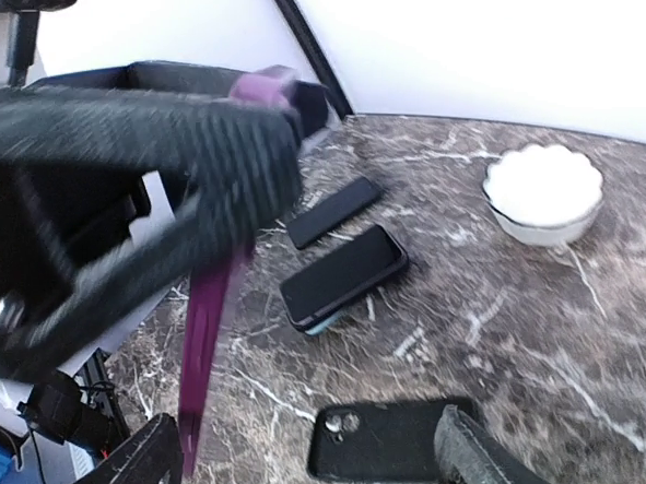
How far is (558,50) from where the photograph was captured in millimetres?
398

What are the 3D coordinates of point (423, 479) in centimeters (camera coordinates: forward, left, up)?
(25.6, -8.3, -19.2)

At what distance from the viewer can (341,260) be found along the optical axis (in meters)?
0.439

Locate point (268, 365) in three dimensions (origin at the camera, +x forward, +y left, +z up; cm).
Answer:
(41.3, 6.2, -14.2)

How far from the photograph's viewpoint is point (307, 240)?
0.533m

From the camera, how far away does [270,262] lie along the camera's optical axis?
54.5 centimetres

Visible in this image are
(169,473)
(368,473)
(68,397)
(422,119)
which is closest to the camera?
(169,473)

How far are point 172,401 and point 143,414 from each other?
0.179ft

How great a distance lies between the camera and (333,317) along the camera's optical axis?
1.349ft

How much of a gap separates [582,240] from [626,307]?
0.093 metres

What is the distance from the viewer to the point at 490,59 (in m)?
0.490

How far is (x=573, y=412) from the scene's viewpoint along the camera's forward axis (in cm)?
23.4

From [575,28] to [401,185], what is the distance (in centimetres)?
34.0

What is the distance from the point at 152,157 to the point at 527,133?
0.571m

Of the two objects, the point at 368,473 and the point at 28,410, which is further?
the point at 28,410

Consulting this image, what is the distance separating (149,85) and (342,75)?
70.4cm

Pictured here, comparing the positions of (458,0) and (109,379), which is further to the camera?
(109,379)

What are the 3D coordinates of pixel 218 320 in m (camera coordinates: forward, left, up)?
(0.073, 0.021, -0.016)

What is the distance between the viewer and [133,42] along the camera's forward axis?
51.3 cm

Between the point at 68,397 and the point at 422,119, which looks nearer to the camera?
the point at 68,397

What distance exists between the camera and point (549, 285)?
0.322m

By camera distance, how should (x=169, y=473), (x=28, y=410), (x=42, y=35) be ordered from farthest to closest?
(x=42, y=35), (x=28, y=410), (x=169, y=473)

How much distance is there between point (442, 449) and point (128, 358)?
0.587m
